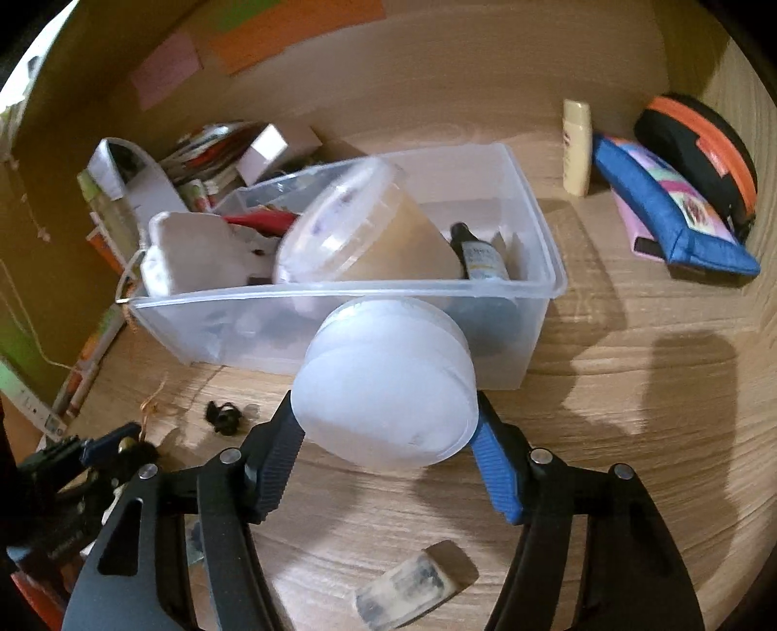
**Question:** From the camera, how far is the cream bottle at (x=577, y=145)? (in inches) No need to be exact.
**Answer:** 8 inches

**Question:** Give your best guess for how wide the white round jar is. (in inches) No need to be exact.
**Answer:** 2 inches

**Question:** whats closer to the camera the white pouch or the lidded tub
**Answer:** the lidded tub

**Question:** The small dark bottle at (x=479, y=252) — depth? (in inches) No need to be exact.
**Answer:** 6 inches

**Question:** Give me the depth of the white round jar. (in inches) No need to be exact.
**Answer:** 3 inches

